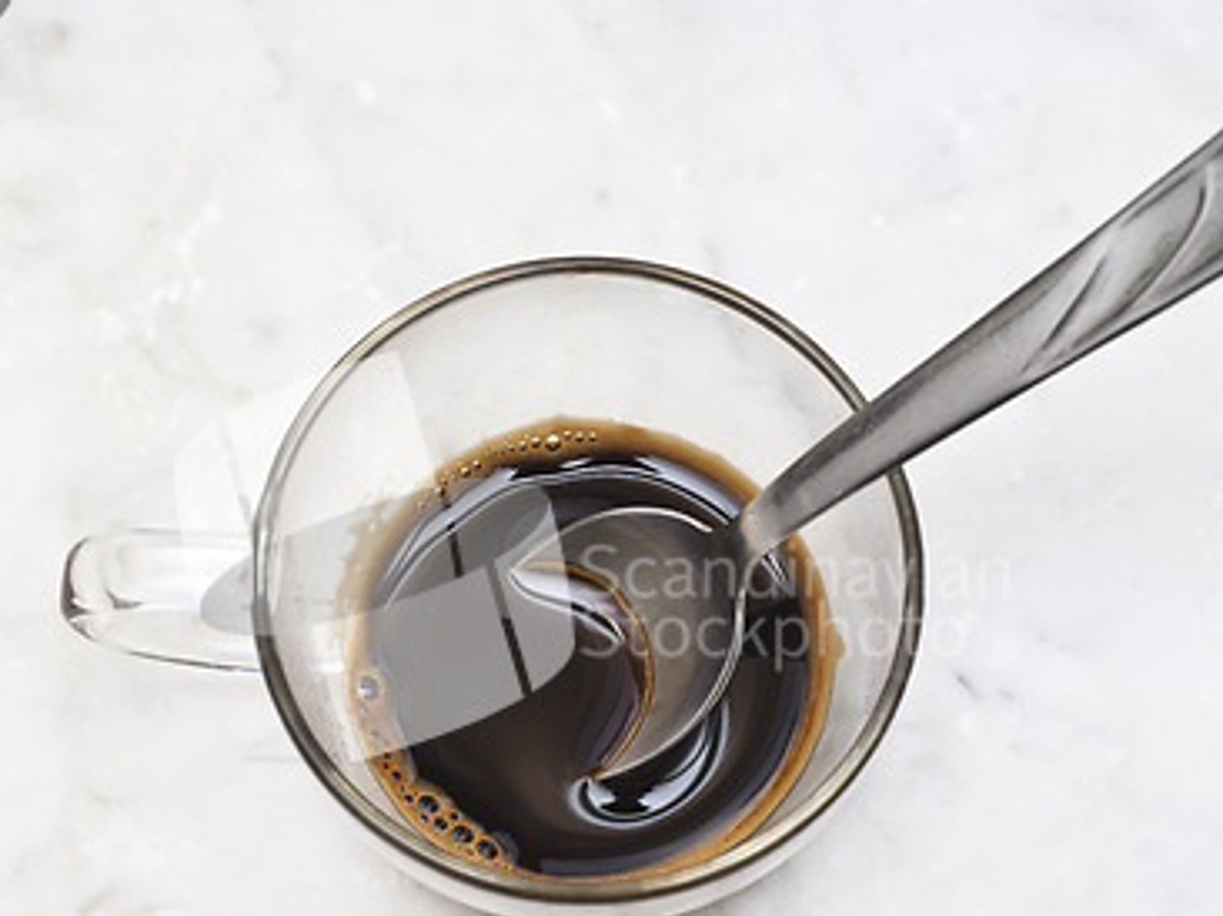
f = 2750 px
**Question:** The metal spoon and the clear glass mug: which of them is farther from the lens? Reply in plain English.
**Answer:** That would be the clear glass mug.

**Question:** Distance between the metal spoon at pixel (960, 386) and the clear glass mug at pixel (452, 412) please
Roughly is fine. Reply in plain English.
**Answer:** 8 centimeters or so.

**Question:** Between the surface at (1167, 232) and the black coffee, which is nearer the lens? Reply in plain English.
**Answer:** It looks like the surface at (1167, 232) is nearer.

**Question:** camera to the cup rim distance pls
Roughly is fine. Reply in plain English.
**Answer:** 30 centimeters, roughly.

